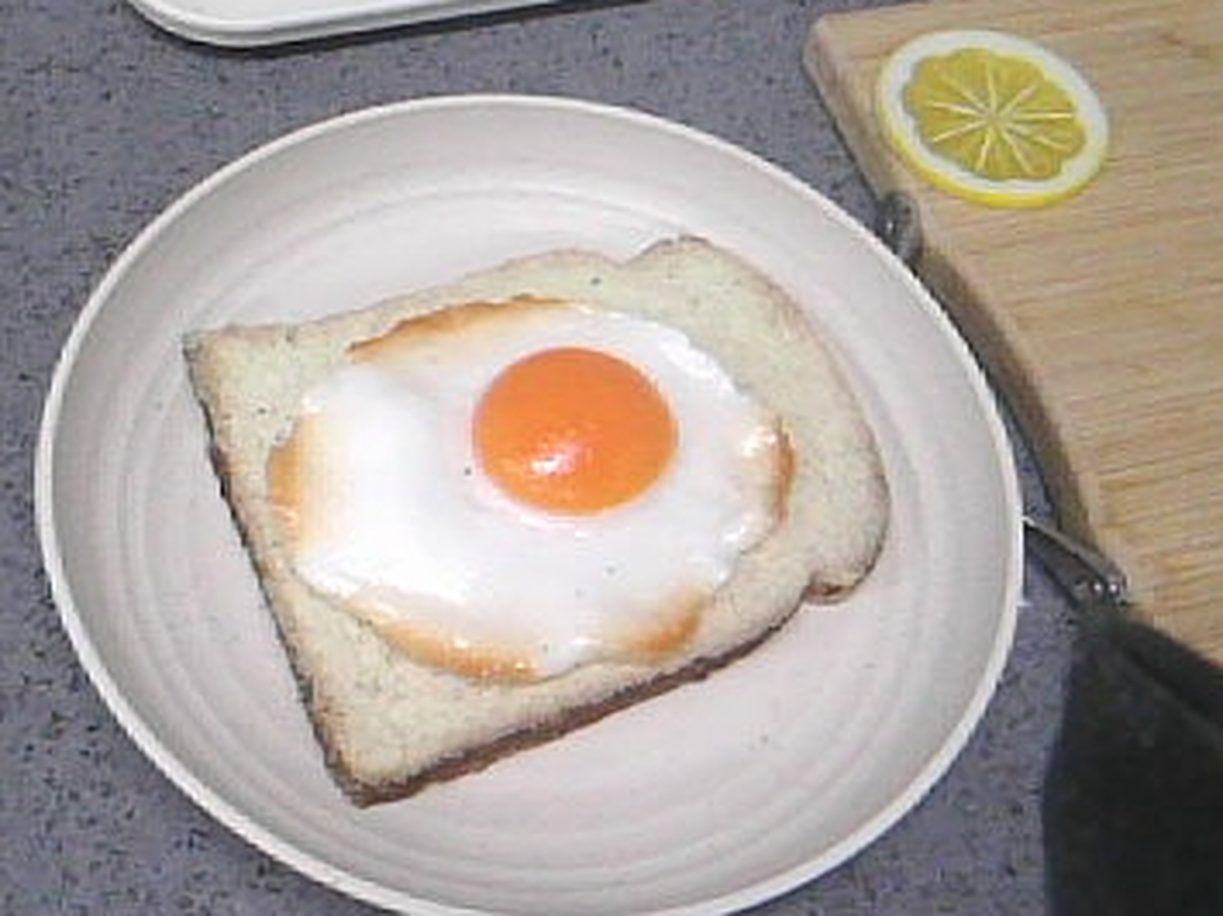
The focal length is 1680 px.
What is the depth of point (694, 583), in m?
0.330
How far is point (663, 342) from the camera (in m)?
0.360
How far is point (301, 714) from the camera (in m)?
0.326
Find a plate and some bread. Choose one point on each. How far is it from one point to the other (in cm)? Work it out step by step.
Plate: at (704, 800), depth ≈ 32.2 cm
Bread: at (404, 728), depth ≈ 31.2 cm
Gap across the image ≈ 5.9 cm
Depth gap = 32.2 - 31.2 = 1.0 cm
Total distance = sqrt(gap across the image^2 + depth gap^2) = sqrt(5.9^2 + 1.0^2) = 6.0 cm
